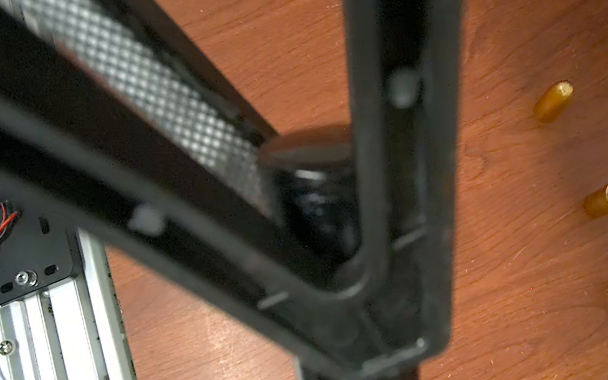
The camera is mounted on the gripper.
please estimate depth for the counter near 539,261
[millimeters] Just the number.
287
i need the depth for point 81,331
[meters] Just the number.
0.345
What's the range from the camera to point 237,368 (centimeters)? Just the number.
31.5
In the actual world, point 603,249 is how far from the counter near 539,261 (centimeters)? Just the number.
4.9
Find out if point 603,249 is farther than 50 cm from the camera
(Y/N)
N
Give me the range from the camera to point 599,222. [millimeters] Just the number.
285
